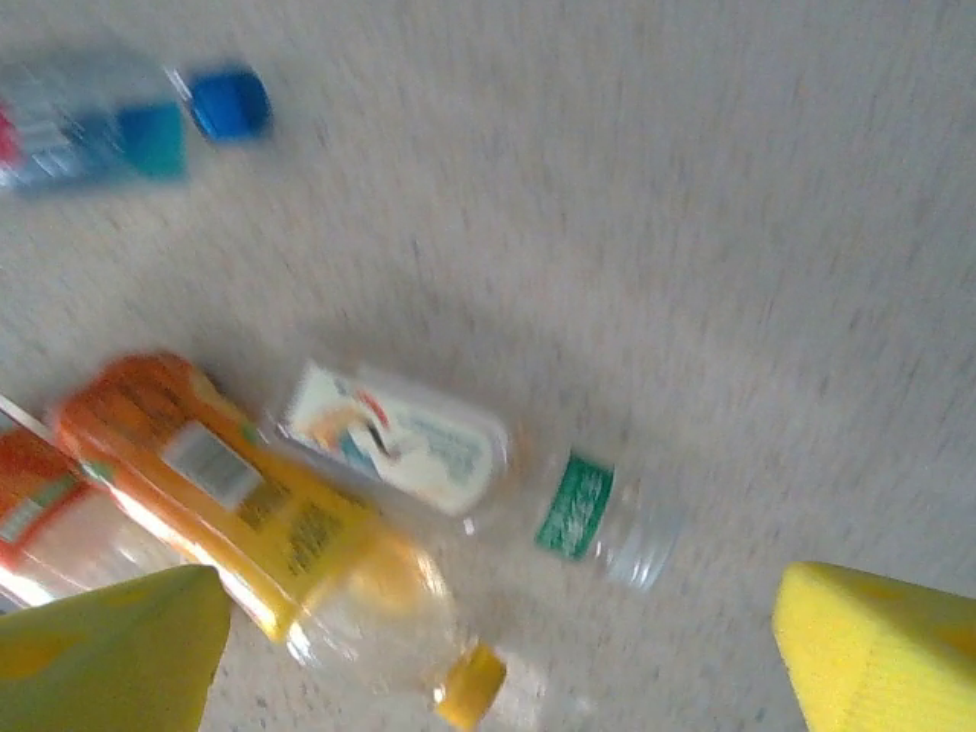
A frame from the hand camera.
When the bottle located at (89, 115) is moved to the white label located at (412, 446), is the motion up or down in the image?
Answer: down
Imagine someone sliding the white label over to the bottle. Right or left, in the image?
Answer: left
